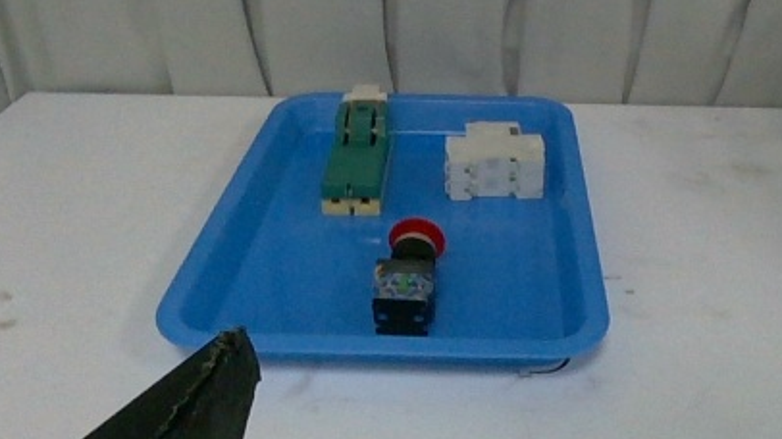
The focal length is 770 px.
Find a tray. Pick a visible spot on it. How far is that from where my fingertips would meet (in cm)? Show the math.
Where the fingertips would meet: at (552, 338), depth ≈ 10.2 cm
Tray: at (257, 303), depth ≈ 50.4 cm
Ahead = object depth - fingertip depth = 50.4 - 10.2 = 40.2 cm
Right of the fingertips ≈ -15.8 cm
Down from the fingertips ≈ 6.2 cm
Distance = sqrt(ahead^2 + right^2 + down^2) = sqrt(40.2^2 + (-15.8)^2 + 6.2^2) = 43.6 cm
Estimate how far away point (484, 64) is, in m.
0.720
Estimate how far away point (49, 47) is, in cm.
72.6
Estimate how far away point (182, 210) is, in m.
0.592
